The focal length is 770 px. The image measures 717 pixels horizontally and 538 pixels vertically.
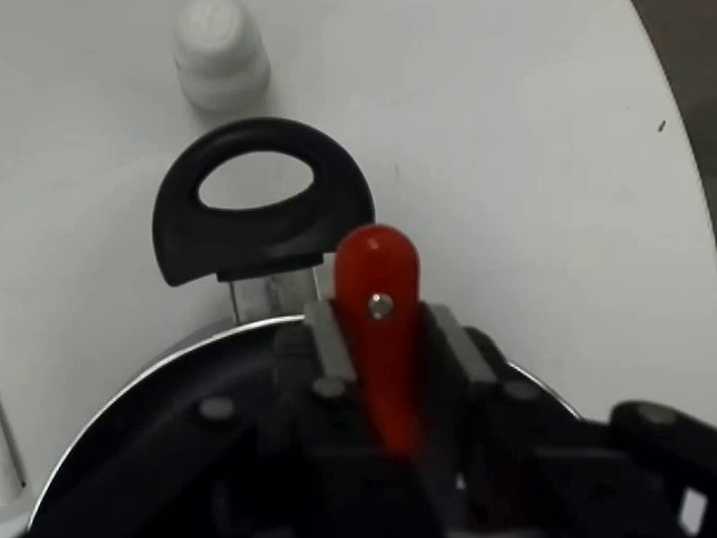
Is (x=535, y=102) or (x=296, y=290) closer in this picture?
(x=296, y=290)

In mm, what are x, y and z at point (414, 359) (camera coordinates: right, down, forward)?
(11, 18, 162)

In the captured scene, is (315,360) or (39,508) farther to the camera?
(39,508)

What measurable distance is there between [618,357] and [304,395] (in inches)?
12.56

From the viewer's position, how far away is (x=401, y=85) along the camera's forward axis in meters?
0.40

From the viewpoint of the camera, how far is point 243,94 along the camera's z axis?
36.4cm

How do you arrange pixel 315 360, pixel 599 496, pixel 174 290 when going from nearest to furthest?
1. pixel 599 496
2. pixel 315 360
3. pixel 174 290

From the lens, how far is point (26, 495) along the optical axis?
374 millimetres

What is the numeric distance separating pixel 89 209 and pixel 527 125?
225mm

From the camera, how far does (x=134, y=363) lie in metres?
0.38

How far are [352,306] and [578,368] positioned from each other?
279 millimetres

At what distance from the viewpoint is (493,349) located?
5.92 inches

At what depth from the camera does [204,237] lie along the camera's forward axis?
28.1 centimetres

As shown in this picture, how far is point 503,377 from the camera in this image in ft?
0.46

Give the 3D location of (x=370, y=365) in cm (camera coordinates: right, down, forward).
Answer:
(0.2, 2.0, 16.3)

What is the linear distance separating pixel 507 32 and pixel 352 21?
3.04 inches

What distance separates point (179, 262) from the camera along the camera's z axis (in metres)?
0.28

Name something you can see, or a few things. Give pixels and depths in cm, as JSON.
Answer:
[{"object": "nearby white bottle", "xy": [221, 59], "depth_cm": 32.0}]
